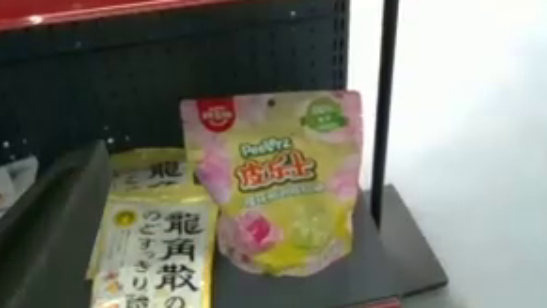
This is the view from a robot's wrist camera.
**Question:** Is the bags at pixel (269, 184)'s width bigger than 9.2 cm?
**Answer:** yes

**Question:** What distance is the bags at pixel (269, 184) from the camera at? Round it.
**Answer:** 0.63 m

